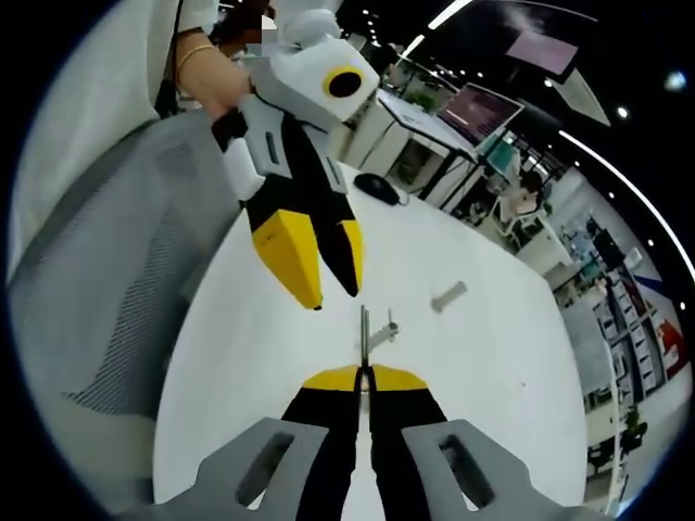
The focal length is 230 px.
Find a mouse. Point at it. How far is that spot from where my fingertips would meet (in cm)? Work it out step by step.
Where the fingertips would meet: pixel (365, 370), depth ≈ 12.5 cm
Mouse: pixel (370, 183), depth ≈ 47.3 cm
Forward = object depth - fingertip depth = 47.3 - 12.5 = 34.8 cm
Right of the fingertips ≈ 2.1 cm
Down from the fingertips ≈ -23.6 cm
Distance = √(forward² + right² + down²) = √(34.8² + 2.1² + (-23.6)²) = 42.1 cm
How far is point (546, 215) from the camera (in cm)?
294.8
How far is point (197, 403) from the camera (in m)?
0.143
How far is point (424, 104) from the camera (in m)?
2.363
